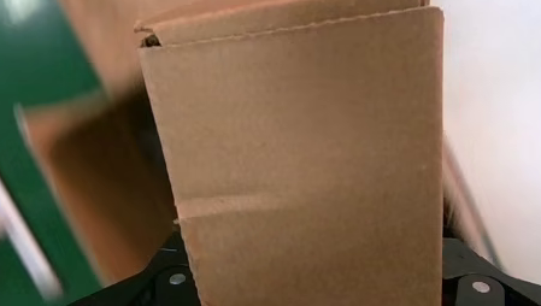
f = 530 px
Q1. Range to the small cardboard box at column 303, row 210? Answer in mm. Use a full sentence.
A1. Relative to the camera, the small cardboard box at column 303, row 210 sits at a depth of 103 mm.

